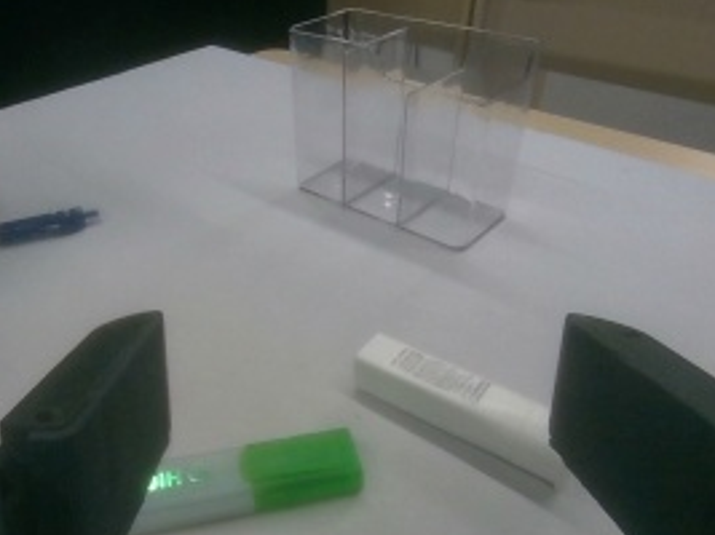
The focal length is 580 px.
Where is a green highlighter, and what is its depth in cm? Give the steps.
Position in the image: (293, 472)
Opposite edges: (235, 449), (248, 514)
Apparent span = sqrt((248 - 235)^2 + (514 - 449)^2) = 66 px
Real span ≈ 2.3 cm
Distance = focal length * real span / apparent span = 580 * 2.3 / 66 = 20.2 cm
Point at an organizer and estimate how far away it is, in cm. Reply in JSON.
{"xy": [413, 86], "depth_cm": 29.3}
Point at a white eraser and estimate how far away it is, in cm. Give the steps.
Position in the image: (456, 399)
Opposite edges: (452, 434), (480, 377)
Apparent span = sqrt((480 - 452)^2 + (434 - 377)^2) = 64 px
Real span ≈ 2.4 cm
Distance = focal length * real span / apparent span = 580 * 2.4 / 64 = 21.8 cm
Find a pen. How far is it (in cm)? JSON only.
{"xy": [57, 223], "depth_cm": 35.1}
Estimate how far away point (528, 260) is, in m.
0.323
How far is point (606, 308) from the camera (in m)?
0.288
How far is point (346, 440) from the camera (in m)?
0.213
